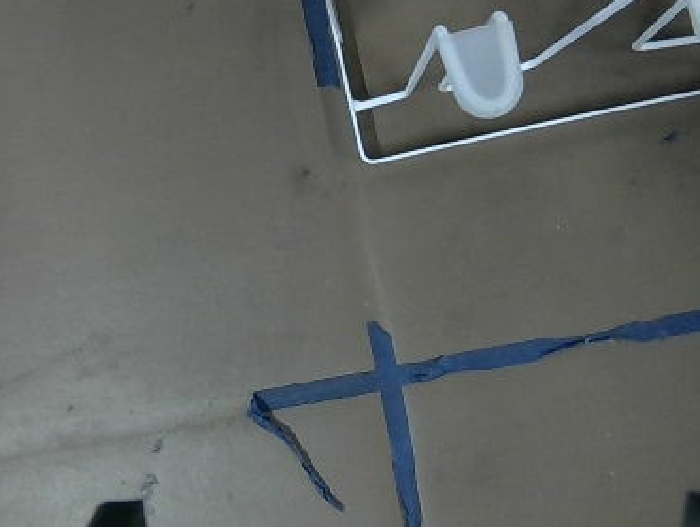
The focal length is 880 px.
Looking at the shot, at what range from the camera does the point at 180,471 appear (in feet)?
1.352

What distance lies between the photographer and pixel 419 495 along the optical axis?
409 mm

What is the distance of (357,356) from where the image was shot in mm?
404

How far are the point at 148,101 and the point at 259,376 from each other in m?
0.136

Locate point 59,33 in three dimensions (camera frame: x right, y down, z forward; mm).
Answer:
(-133, -106, 396)

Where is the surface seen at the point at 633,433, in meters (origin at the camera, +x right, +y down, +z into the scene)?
(0.127, 0.076, 0.402)

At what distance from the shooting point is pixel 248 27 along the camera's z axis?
0.392 metres

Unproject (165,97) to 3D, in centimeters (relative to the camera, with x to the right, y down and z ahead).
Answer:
(-8.5, -7.6, 39.6)

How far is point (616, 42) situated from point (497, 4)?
0.055m

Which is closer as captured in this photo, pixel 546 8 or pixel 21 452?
pixel 546 8

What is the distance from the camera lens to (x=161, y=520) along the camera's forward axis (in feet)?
1.360

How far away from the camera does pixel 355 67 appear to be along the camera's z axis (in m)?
0.392

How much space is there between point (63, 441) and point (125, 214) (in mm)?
109

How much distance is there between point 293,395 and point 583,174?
0.542ft

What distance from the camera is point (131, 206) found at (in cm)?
40.2

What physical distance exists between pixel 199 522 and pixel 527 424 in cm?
15.7

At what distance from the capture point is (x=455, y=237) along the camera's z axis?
39.7cm

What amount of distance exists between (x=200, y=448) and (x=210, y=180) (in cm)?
12.3

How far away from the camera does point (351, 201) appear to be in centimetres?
39.7
